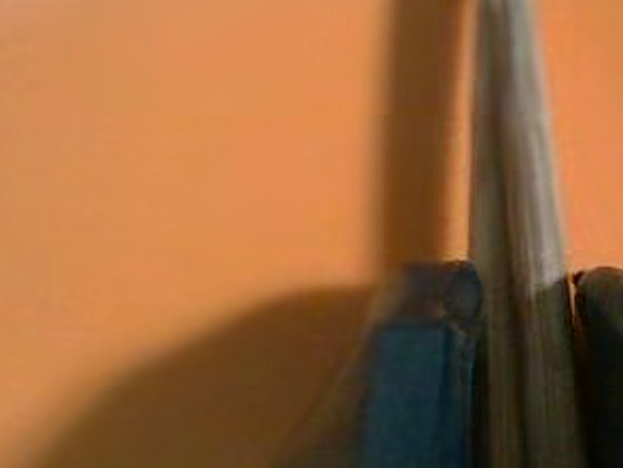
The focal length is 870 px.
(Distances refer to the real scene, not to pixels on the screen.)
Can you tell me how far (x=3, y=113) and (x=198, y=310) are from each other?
0.131ft

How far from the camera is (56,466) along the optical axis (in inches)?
3.75

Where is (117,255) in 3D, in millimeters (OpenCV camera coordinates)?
(-23, 3, 110)

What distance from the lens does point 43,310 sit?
0.105 m

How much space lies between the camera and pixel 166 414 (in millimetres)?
98

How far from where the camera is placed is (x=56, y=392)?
3.93 inches

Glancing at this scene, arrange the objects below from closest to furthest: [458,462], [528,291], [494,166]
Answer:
[458,462]
[528,291]
[494,166]

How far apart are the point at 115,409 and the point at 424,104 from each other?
5.9 centimetres

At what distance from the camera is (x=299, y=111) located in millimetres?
124

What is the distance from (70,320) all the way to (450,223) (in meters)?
0.048

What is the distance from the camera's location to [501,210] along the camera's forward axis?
112mm

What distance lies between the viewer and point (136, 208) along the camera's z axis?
11.4cm

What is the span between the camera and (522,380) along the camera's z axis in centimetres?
8.7

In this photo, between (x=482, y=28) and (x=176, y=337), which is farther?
(x=482, y=28)

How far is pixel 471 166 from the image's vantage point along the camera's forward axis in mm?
117

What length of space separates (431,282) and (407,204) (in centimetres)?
2.7

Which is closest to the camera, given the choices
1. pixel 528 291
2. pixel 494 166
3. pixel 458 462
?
pixel 458 462

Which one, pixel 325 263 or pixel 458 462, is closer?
pixel 458 462

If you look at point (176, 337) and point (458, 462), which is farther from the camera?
point (176, 337)

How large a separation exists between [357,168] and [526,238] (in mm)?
27

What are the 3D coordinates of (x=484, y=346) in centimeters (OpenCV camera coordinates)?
(1.9, 1.2, 9.2)

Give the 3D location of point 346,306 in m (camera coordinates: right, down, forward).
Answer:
(0.004, 0.009, 0.107)
